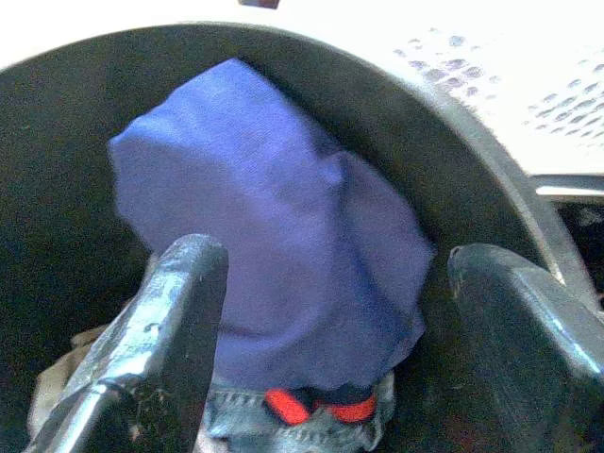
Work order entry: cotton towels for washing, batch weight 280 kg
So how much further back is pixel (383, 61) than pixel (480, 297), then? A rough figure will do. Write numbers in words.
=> Four centimetres.
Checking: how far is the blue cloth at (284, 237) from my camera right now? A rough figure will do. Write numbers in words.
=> Fifteen centimetres.
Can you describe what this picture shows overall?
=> The view looks down into a dark, round container holding some fabric items, with a large piece of blue cloth lying on top of denim and other fabric. Two dark, shiny gripper fingers reach in from the bottom of the frame. Outside the rim, the surroundings are bright, with a white perforated surface at the upper right.
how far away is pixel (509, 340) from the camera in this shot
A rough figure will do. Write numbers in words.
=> Seven centimetres.
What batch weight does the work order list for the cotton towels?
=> 280 kg
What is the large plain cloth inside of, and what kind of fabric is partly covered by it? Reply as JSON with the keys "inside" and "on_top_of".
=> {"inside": "dark round container", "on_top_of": "denim"}
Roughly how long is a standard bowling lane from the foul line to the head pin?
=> It is about 60 feet, or roughly 18.3 metres, long.
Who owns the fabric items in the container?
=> The photo can't tell.
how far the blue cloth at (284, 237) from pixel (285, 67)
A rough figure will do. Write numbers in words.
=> Six centimetres.
